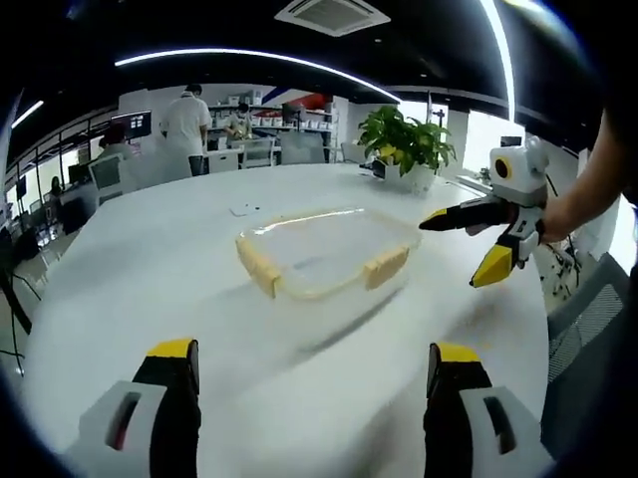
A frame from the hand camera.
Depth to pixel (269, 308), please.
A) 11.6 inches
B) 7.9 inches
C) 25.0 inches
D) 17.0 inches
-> B
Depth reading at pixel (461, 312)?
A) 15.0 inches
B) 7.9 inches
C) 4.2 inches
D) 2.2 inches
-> B
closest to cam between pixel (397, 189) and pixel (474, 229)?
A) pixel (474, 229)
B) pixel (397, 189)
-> A
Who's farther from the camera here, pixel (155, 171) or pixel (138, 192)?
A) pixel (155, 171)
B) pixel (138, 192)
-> A
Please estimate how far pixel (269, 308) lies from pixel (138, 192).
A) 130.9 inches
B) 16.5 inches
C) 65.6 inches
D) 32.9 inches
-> D
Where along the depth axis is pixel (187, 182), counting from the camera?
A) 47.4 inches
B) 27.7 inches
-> B
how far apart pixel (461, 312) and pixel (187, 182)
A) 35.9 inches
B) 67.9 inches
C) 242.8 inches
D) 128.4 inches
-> A
